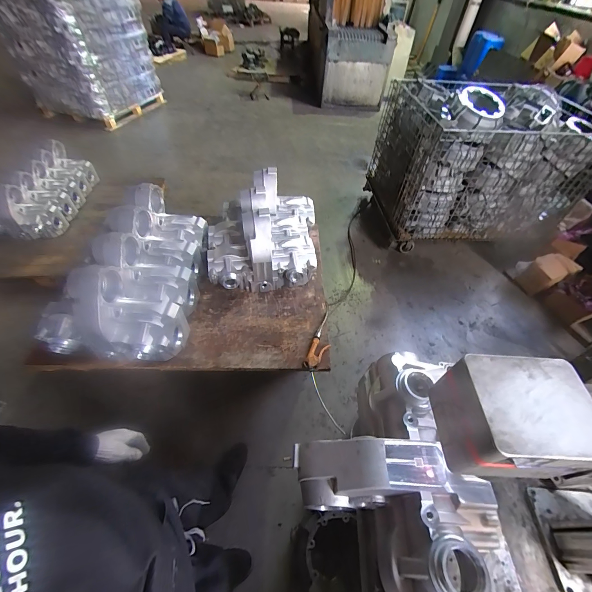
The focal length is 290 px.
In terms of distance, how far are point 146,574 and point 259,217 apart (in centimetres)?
106.5

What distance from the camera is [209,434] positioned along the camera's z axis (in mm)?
1680

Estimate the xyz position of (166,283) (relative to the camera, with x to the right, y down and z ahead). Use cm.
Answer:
(-50.2, -4.8, 114.4)

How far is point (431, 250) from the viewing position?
7.859ft

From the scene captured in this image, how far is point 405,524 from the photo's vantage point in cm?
51.9

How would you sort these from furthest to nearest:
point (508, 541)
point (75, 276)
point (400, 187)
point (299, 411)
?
point (400, 187)
point (299, 411)
point (75, 276)
point (508, 541)

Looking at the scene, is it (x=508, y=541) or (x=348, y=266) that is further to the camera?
(x=348, y=266)

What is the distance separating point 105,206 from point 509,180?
10.027 feet

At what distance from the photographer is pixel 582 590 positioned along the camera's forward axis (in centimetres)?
55.5

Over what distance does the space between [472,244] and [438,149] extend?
1.046 meters

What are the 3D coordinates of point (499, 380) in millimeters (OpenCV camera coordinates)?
(207, 86, 300)

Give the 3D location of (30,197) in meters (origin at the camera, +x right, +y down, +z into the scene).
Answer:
(-1.883, -0.699, 2.088)

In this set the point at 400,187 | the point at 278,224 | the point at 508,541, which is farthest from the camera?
the point at 400,187

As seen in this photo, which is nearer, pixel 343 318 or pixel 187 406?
pixel 187 406

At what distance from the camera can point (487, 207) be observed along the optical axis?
2.173 m

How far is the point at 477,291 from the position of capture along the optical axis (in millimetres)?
2278

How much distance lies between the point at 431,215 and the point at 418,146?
0.485 meters

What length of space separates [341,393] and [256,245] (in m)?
0.945

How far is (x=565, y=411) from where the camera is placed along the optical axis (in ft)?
0.929

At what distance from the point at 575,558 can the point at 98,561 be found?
0.800 m

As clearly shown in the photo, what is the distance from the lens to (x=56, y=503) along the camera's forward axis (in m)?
0.289

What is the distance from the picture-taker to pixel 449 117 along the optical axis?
1.716 m
